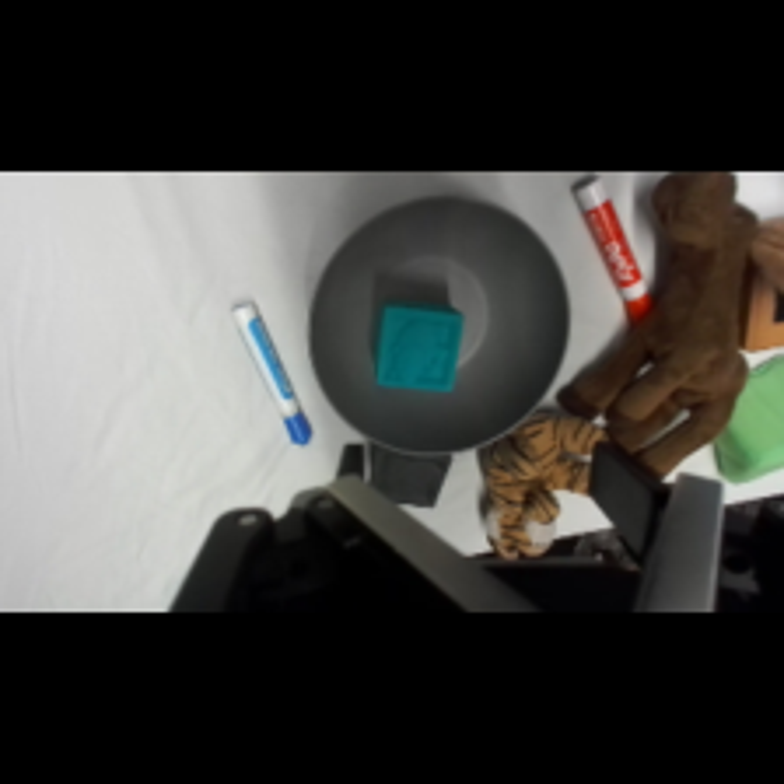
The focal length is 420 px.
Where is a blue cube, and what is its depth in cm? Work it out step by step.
Location: (418, 344)
Edges: (420, 306), (420, 390)
Span in the image = 390 - 306 = 84 px
Real span ≈ 5.9 cm
Depth = focal length · real span / span in the image = 420 · 5.9 / 84 = 29.5 cm
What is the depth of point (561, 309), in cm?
28.5
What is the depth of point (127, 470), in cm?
37.3
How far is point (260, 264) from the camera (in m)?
0.317
